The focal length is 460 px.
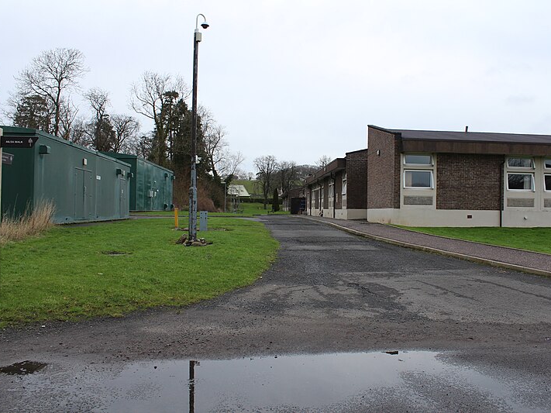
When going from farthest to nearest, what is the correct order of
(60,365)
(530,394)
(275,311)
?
(275,311)
(60,365)
(530,394)

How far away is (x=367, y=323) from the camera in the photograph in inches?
241

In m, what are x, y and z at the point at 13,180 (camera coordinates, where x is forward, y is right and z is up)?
(16.19, -9.02, 0.91)

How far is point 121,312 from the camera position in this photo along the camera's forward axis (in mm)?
6397

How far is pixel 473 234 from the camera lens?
22147 mm

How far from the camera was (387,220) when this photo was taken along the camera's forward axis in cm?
2627

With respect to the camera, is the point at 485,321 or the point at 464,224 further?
the point at 464,224

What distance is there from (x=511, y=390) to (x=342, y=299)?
3.86 m

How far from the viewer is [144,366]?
173 inches

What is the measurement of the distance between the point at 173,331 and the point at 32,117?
45.7 m

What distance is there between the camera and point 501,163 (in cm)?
2582

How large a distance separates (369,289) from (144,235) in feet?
30.4

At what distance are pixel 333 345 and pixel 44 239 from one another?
10.6m

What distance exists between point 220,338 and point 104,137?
56.7 metres

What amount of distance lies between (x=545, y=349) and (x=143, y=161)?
3732cm

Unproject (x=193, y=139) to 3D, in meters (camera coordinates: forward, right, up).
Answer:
(13.92, -2.45, 2.02)

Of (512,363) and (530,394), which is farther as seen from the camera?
(512,363)

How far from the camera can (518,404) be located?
359 centimetres

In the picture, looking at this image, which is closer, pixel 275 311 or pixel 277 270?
pixel 275 311

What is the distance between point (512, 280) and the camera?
9.75m

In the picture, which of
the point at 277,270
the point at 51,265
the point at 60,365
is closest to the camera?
the point at 60,365

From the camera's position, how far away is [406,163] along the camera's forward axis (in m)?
25.5

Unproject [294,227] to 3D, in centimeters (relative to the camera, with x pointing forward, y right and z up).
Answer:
(2356, 95, -107)
